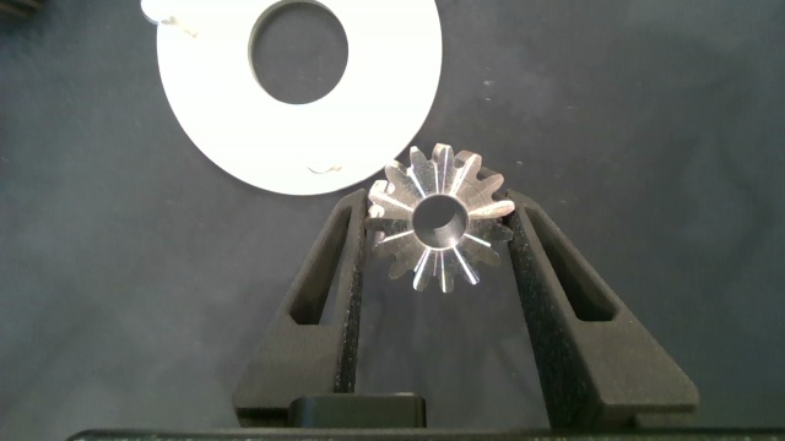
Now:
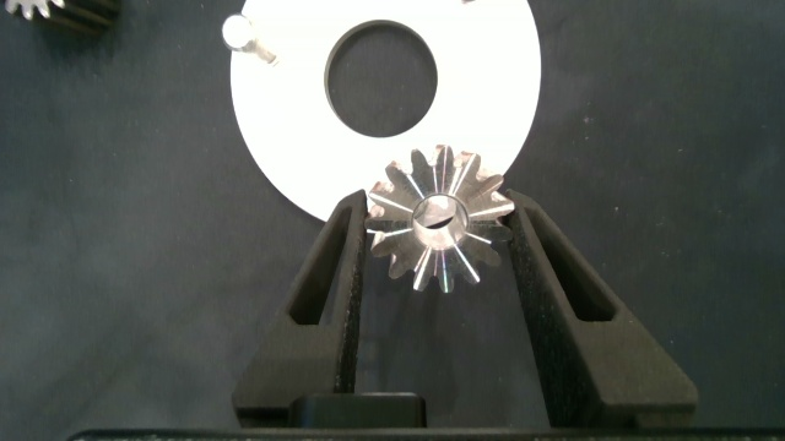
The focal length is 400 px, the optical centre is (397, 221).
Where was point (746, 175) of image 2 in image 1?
[627, 128]
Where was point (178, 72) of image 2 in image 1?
[109, 52]
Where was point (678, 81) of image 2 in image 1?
[563, 45]
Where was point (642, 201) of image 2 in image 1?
[540, 154]
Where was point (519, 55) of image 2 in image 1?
[421, 25]
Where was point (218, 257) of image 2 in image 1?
[156, 227]
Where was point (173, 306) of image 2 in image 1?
[114, 277]
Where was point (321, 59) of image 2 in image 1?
[244, 33]
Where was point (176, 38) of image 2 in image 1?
[105, 19]
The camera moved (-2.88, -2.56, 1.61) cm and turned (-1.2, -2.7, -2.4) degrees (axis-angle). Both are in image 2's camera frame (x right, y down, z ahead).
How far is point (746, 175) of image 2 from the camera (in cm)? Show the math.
In image 1: (627, 128)
Lens distortion: small
With the camera's turn undone = (627, 128) rotated by (1.2, 2.7, 2.4) degrees = (658, 127)
Disparity in x = 658 − 746 = -88 px
Pixels from centre = 658 − 397 = 261 px
Depth = (focal length × move right − pixels from centre × move ahead) / disparity = (400 × (-2.88) − 261 × 1.61) / (-88) = (-1152 − 420.21) / (-88) = -1572.21 / (-88) = 17.9 cm
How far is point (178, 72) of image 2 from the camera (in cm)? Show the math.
In image 1: (109, 52)
Lens distortion: small
With the camera's turn undone = (109, 52) rotated by (1.2, 2.7, 2.4) degrees = (141, 36)
Disparity in x = 141 − 178 = -37 px
Pixels from centre = 141 − 397 = -256 px
Depth = (focal length × move right − pixels from centre × move ahead) / disparity = (400 × (-2.88) − (-256) × 1.61) / (-37) = (-1152 − (-412.16)) / (-37) = -739.84 / (-37) = 20.0 cm
